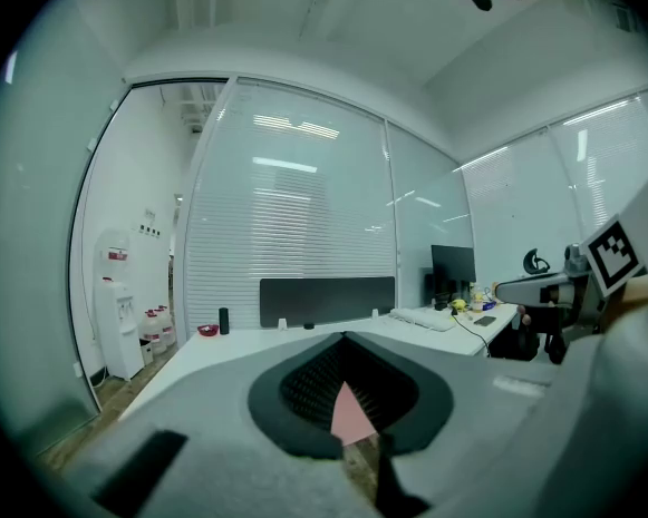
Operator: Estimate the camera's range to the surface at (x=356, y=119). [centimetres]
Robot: Approximately 105.4 cm.
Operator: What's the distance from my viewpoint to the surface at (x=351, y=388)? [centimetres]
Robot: About 9.9 cm from the camera.
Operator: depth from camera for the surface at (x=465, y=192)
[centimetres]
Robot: It's 152.7 cm away.
